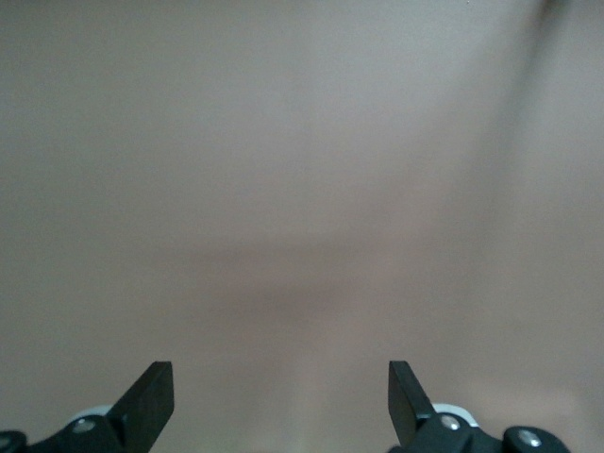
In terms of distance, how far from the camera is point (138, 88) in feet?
1.900

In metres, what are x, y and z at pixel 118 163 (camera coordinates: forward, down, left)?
(0.601, -0.111, 0.308)

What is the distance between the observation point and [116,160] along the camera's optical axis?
600 mm

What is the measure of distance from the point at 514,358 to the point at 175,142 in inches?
28.87

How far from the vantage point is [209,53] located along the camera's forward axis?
0.572m

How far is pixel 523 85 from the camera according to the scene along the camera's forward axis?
0.599 meters

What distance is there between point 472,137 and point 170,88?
50.3 centimetres

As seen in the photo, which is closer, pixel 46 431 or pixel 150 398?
pixel 150 398

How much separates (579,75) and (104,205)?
82.0cm

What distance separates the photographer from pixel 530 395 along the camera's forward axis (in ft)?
2.335

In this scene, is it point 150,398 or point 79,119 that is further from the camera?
point 79,119

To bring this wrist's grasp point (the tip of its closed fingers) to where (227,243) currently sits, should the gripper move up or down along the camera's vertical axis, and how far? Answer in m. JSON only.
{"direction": "up", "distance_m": 0.039}

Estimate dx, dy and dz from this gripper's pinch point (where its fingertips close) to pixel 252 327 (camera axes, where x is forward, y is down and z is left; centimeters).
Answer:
(49.9, 11.3, 8.5)

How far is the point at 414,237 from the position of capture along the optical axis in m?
0.642

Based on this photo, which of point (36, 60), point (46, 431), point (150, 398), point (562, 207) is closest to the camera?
point (150, 398)

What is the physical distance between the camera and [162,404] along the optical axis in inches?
5.54

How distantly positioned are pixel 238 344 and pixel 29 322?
37.2cm

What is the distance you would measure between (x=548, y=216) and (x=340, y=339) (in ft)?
1.418

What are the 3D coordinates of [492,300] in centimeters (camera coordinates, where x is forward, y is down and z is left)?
(67.0, 12.9, -34.5)

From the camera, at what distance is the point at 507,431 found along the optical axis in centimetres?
9.8

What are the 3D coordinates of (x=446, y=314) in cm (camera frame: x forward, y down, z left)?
(67.2, 15.5, -26.2)

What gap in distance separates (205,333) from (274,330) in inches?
4.93

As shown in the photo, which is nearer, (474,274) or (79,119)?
(79,119)

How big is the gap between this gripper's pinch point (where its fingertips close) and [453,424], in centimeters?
8.2

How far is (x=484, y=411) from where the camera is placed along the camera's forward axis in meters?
0.714

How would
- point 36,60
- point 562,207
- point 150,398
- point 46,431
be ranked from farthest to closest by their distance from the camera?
1. point 46,431
2. point 562,207
3. point 36,60
4. point 150,398

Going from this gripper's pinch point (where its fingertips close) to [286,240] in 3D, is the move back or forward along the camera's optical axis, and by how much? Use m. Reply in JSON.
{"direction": "forward", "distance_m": 0.471}
